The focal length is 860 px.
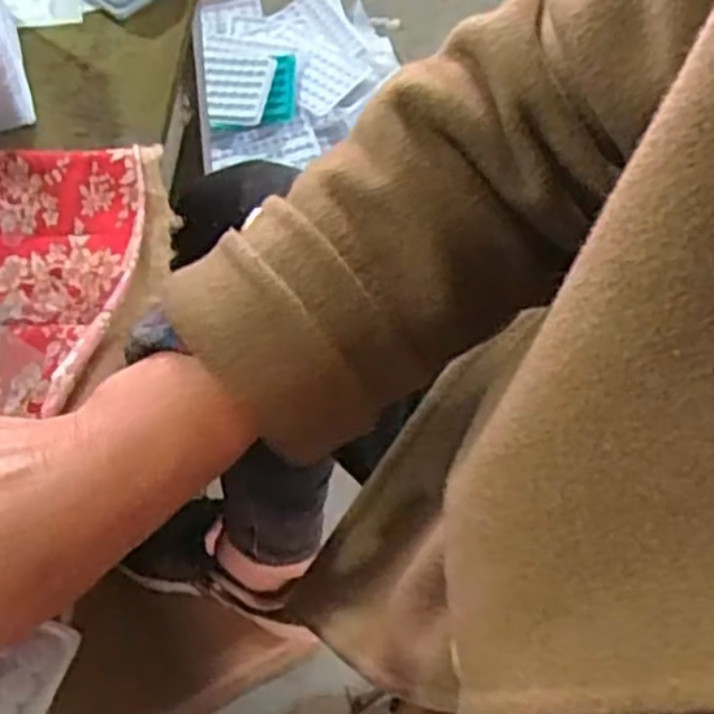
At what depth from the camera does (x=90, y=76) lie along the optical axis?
18.11 inches

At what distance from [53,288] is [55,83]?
147mm

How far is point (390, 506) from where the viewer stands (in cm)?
47.4

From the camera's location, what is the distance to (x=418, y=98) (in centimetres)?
31.0

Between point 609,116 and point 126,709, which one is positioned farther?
point 126,709

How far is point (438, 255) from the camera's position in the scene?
1.010ft

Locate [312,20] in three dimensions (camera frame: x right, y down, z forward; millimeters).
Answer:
(-54, -407, 1015)

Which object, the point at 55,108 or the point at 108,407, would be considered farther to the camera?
the point at 55,108

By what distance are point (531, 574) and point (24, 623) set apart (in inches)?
6.52

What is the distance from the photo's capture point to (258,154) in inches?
36.41

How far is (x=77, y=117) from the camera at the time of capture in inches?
17.56

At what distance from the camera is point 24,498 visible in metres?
0.273

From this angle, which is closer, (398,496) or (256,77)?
(398,496)

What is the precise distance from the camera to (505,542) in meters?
0.237

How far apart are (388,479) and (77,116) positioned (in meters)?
0.258

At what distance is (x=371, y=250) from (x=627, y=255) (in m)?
0.115

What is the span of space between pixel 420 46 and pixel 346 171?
1.289 meters

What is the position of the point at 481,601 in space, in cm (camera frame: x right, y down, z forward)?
(3.4, 6.7, 24.2)

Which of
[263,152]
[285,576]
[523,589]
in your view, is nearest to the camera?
[523,589]

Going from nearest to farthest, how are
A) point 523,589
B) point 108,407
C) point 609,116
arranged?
point 523,589, point 609,116, point 108,407

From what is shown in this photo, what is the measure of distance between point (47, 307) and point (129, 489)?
4.99 inches

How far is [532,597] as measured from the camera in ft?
0.760

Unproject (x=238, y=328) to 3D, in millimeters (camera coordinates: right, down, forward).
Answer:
(-41, -10, 290)
